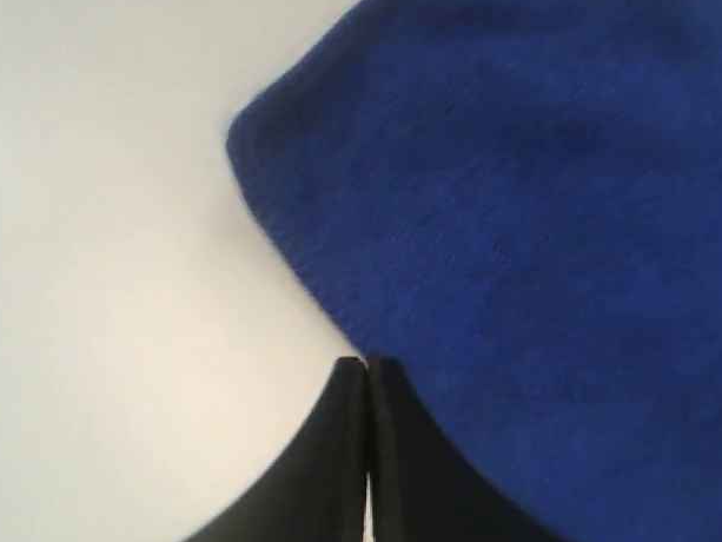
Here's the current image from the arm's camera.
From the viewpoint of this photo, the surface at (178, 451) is 186 millimeters away.
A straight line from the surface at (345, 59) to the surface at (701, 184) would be 119 millimeters long.
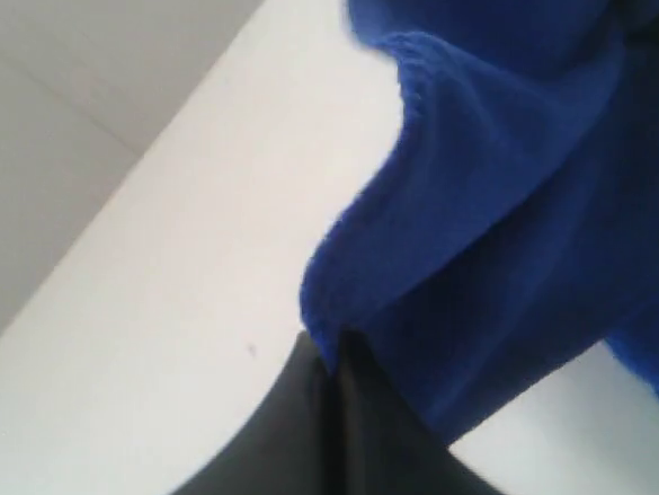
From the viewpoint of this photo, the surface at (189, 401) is 348 millimeters away.
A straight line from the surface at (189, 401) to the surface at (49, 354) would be 195 millimeters long.
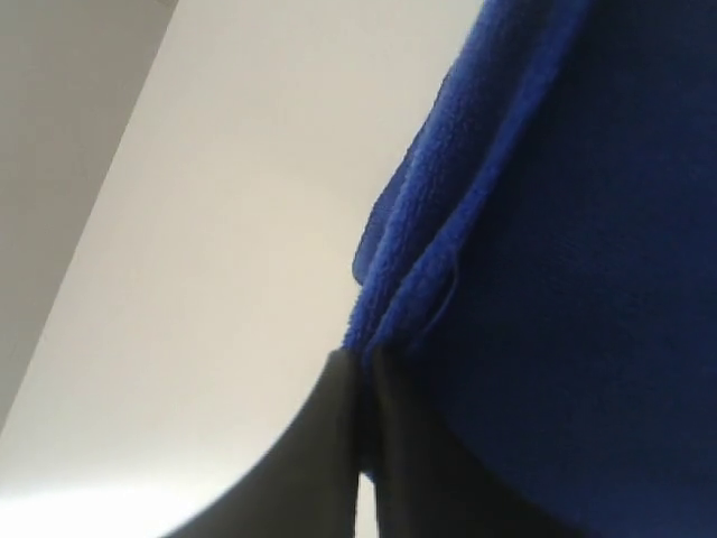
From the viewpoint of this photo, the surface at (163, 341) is 327 millimeters away.
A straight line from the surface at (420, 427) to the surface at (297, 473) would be 21 millimeters long.
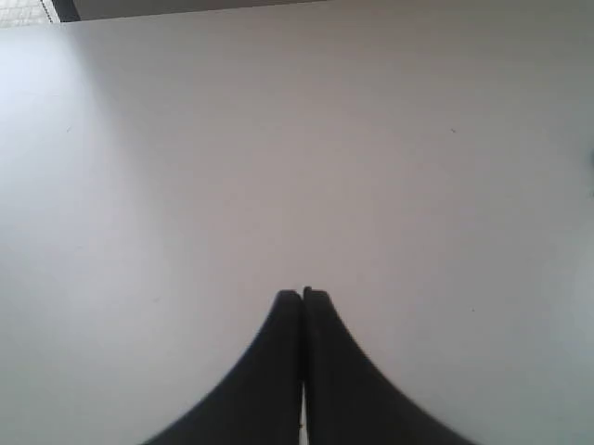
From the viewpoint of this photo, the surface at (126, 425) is 213 millimeters away.
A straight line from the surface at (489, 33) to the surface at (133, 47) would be 426 millimeters long.
